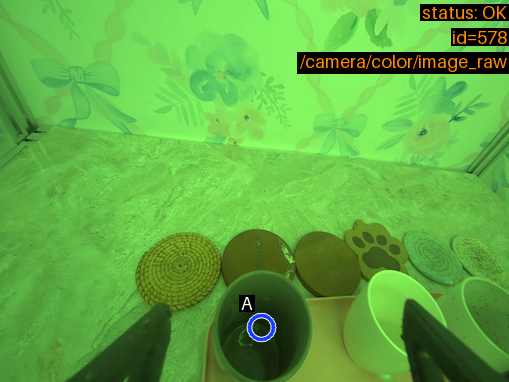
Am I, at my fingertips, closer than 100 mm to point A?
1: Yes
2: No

2: No

